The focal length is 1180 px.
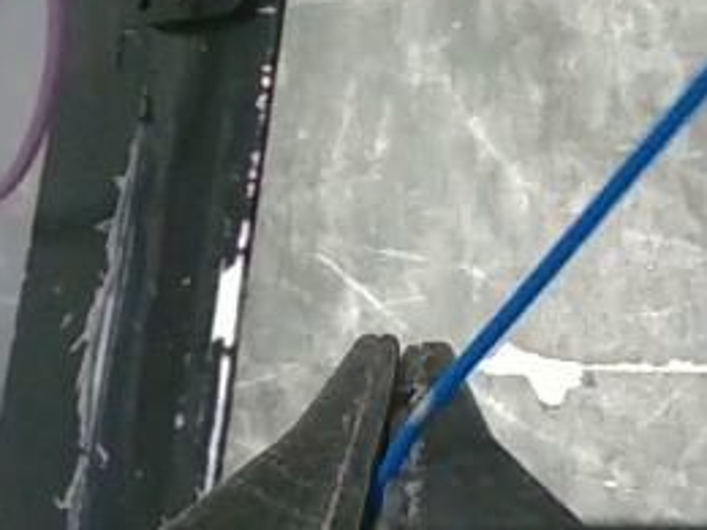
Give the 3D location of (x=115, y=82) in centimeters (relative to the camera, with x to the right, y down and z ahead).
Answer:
(-10.2, -7.9, 51.9)

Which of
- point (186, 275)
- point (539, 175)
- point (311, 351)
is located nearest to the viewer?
point (539, 175)

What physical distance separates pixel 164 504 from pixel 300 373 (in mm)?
74

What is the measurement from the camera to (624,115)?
1.254 feet

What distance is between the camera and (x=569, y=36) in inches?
15.74

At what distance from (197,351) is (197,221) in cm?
5.3

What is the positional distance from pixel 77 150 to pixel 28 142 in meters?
0.03

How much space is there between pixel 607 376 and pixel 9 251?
0.941 ft

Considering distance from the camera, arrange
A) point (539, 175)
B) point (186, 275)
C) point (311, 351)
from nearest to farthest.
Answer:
point (539, 175) → point (311, 351) → point (186, 275)

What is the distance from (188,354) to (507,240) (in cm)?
13.9

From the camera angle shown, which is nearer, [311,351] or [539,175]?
[539,175]

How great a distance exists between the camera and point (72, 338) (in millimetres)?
496

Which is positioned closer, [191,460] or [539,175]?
[539,175]

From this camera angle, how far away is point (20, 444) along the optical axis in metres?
0.50

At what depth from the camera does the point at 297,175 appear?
0.46 meters

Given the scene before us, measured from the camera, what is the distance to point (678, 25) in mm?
378

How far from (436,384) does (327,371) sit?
30.3 centimetres

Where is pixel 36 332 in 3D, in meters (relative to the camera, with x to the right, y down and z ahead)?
(-0.132, 0.028, 0.509)

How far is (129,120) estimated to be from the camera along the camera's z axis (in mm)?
509

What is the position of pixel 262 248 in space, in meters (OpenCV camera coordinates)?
(-0.034, -0.007, 0.456)

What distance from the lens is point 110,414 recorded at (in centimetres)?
47.5

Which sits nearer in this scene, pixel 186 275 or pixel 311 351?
pixel 311 351

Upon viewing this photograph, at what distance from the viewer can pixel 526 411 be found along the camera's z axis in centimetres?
37.8
